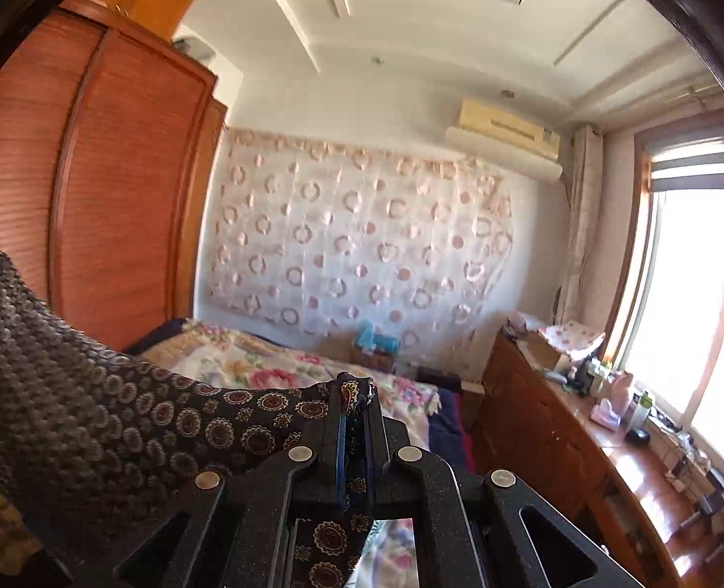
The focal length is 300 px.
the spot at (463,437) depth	1.1 meters
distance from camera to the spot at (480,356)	2.1 meters
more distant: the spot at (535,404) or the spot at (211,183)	The spot at (211,183)
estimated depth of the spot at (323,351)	2.3 meters
